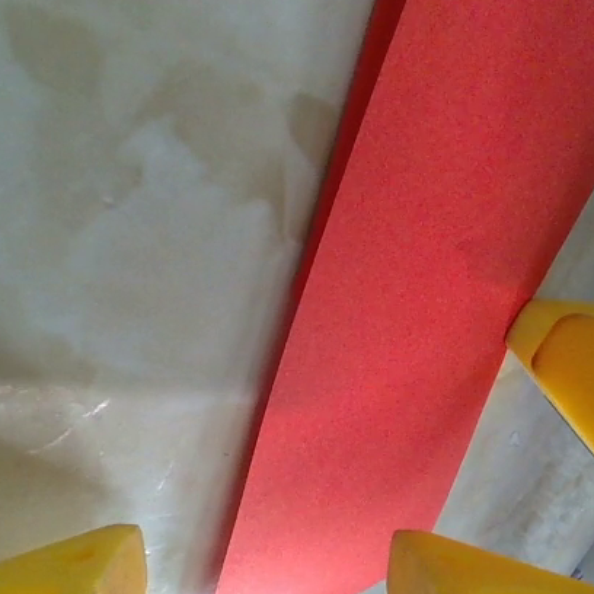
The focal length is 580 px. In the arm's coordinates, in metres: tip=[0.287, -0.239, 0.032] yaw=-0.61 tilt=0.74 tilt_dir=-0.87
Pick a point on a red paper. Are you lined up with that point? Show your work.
Red paper: pixel (507, 101)
Where the gripper would land if lowered vertically: (202, 491)
Offset right in the image ≈ 0.070 m
Offset up in the image ≈ 0.057 m
Image right, in the arm's axes = (cos(yaw), sin(yaw)) = (cos(-0.61), sin(-0.61)) = (0.820, -0.573)
Image up, in the arm's axes = (-sin(yaw), cos(yaw)) = (0.573, 0.820)
Move = offset right * image right + offset up * image up = 0.070 * (0.820, -0.573) + 0.057 * (0.573, 0.820) = (0.090, 0.007) m
New position = tip + move = (0.287, -0.239) + (0.090, 0.007) = (0.377, -0.232) m
Distance to move = sqrt(0.090^2 + 0.007^2) = 0.090 m
Lined up (within 0.02 m)? 0.090 >= 0.02, so no
